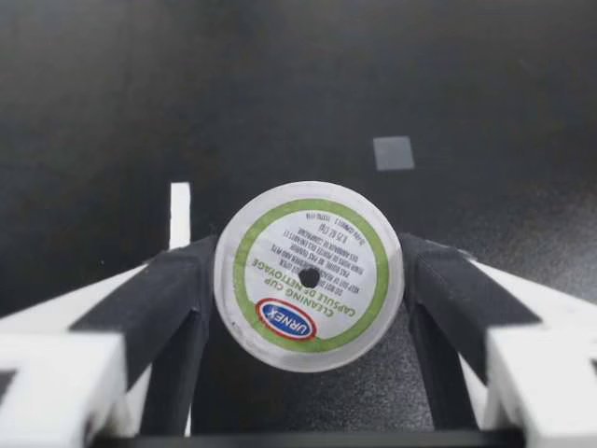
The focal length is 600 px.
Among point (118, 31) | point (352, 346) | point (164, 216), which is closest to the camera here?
point (352, 346)

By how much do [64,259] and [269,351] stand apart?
0.184 m

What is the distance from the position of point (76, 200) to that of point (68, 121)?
0.149ft

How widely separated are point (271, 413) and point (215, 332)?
4.2 centimetres

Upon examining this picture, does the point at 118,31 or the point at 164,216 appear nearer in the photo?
the point at 164,216

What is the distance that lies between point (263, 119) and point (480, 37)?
0.440 feet

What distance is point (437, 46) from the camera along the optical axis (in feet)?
1.092

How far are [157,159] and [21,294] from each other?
3.45 inches

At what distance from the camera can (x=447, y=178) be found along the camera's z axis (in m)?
0.299

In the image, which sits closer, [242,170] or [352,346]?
[352,346]

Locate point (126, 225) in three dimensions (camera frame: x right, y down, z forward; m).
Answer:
(-0.090, 0.002, 0.280)

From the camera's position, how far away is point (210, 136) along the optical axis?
0.302 m

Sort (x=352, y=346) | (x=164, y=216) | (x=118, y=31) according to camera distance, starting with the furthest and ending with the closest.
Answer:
1. (x=118, y=31)
2. (x=164, y=216)
3. (x=352, y=346)

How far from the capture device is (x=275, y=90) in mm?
316

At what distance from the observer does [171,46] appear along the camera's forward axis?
32.4 cm

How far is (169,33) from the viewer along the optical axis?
0.328m

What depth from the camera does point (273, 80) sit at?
31.8 centimetres

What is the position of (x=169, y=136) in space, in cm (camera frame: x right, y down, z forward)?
(-7.5, -4.3, 30.1)

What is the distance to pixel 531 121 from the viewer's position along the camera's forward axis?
315 millimetres

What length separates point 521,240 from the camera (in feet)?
0.940

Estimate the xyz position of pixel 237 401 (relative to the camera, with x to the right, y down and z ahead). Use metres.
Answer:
(-0.033, 0.076, 0.250)

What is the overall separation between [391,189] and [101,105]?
15.5 centimetres

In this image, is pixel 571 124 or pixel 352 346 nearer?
pixel 352 346
